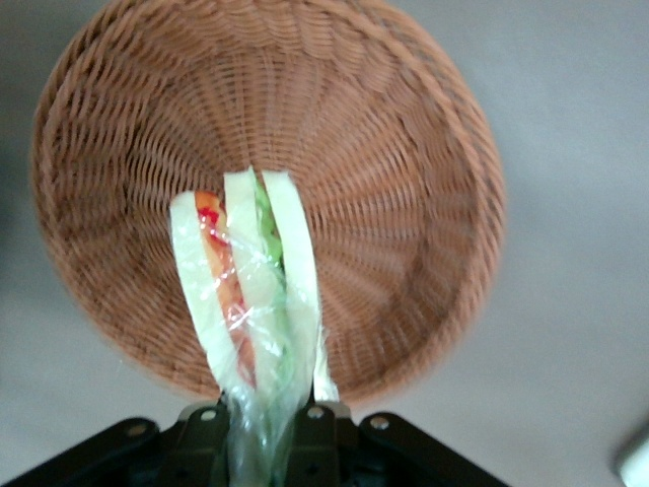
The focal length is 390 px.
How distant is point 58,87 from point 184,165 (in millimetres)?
80

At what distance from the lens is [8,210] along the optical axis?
0.313 metres

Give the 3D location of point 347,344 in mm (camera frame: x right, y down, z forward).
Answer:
(16, 75, 309)

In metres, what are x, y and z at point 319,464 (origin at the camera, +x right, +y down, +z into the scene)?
(-0.002, 0.048, 0.087)

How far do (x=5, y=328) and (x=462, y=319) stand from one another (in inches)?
15.80

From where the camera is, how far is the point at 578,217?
0.278 meters

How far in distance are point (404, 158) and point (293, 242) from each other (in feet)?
0.455

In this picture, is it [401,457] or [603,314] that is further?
[603,314]

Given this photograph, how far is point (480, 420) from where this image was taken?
0.362m

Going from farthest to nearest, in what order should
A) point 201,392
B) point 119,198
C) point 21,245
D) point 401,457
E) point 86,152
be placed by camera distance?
point 21,245, point 201,392, point 119,198, point 86,152, point 401,457

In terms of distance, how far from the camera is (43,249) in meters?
0.325

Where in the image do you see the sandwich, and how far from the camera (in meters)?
[247,295], 0.136 meters

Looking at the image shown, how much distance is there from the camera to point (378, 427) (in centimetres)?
10.7

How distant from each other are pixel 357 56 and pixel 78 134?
17.6 cm

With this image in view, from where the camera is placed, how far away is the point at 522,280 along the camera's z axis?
301mm

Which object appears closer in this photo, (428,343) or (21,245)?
(428,343)

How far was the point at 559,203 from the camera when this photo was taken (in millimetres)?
275

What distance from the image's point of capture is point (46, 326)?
1.174ft
